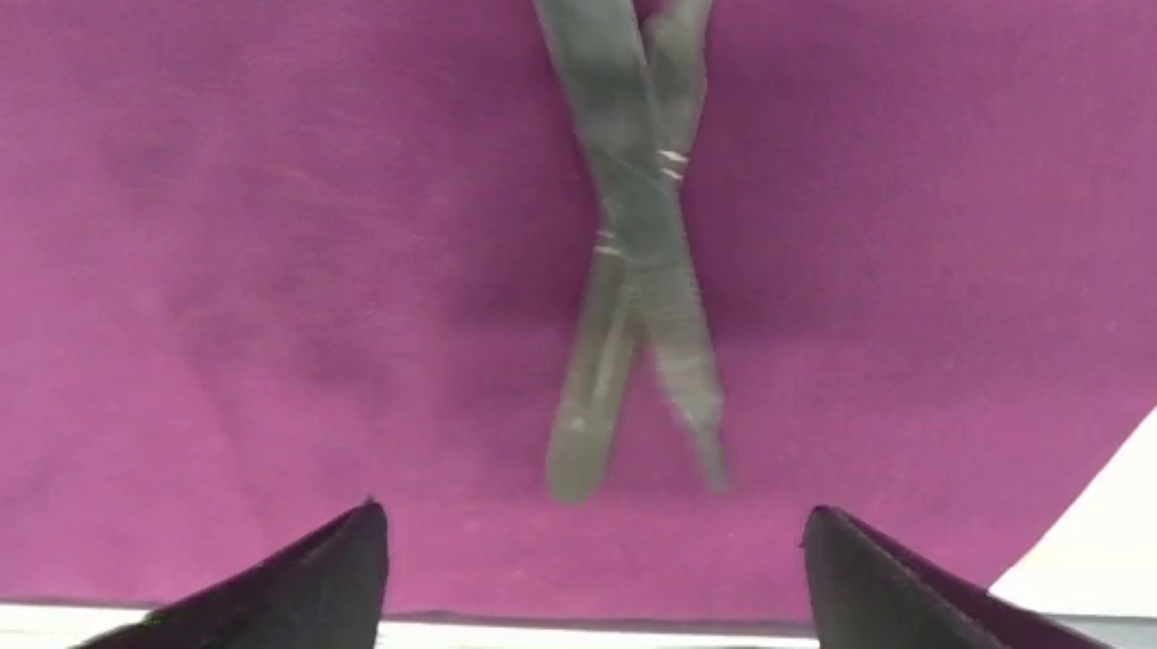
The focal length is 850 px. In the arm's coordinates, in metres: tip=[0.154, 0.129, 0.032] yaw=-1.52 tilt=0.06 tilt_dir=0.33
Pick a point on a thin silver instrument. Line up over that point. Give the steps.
Thin silver instrument: at (636, 139)
Where the gripper would land: (598, 417)
Offset right in the image ≈ 0.005 m
Offset up in the image ≈ 0.063 m
Image right, in the arm's axes = (cos(yaw), sin(yaw)) = (cos(-1.52), sin(-1.52)) = (0.051, -0.999)
Image up, in the arm's axes = (-sin(yaw), cos(yaw)) = (0.999, 0.051)
Move = offset right × image right + offset up × image up = 0.005 × (0.051, -0.999) + 0.063 × (0.999, 0.051) = (0.063, -0.002) m
Target = tip + move = (0.154, 0.129) + (0.063, -0.002) = (0.217, 0.127) m
Distance to move = √(0.063² + (-0.002)²) = 0.063 m
Already lined up (within 0.02 m)? 0.063 ≥ 0.02, so no
